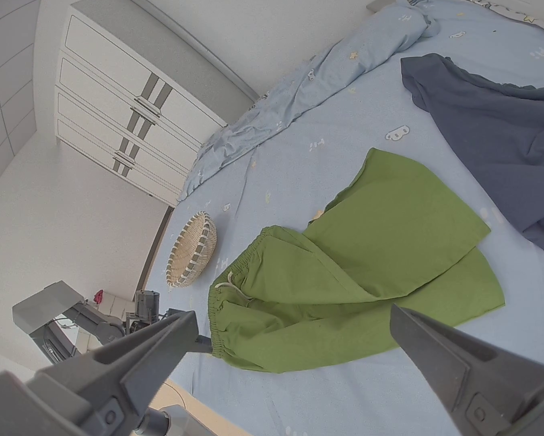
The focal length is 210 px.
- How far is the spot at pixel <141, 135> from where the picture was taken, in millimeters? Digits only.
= 1588
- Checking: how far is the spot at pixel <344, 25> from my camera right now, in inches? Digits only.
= 42.3
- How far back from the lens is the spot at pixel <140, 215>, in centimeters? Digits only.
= 318.9
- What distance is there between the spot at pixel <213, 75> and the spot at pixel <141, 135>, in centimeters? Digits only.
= 79.9
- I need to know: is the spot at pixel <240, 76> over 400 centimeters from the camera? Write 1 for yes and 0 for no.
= 0
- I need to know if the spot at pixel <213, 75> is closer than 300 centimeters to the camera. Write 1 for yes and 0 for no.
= 1
